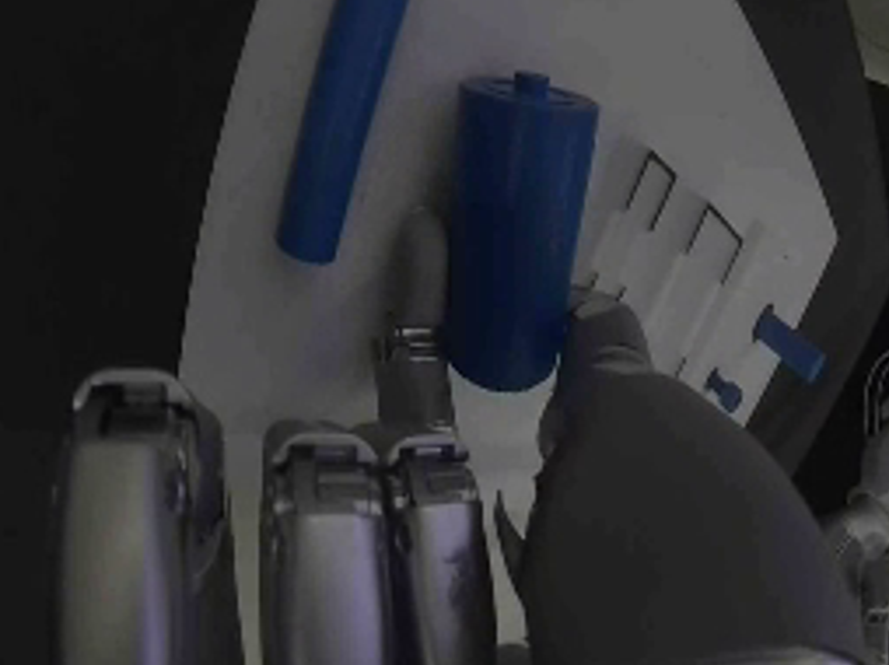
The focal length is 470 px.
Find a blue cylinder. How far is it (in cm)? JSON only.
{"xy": [523, 148], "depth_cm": 9.6}
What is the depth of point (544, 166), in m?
0.098
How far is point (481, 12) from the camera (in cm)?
10.6
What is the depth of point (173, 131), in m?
0.082
